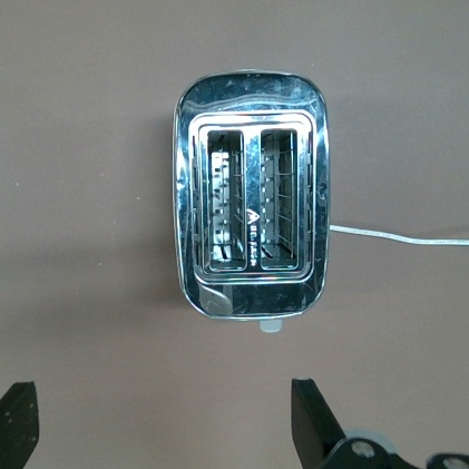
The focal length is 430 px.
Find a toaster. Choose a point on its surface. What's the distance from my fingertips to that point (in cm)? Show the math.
Where the fingertips would meet: at (164, 388), depth ≈ 16.4 cm
Toaster: at (251, 191), depth ≈ 43.5 cm
Forward = object depth − fingertip depth = 43.5 − 16.4 = 27.1 cm
Right of the fingertips ≈ 6.9 cm
Down from the fingertips ≈ -10.0 cm
Straight-line distance = √(forward² + right² + down²) = √(27.1² + 6.9² + (-10.0)²) = 29.7 cm
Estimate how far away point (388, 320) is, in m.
0.63
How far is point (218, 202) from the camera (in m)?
0.52
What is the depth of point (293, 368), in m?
0.64
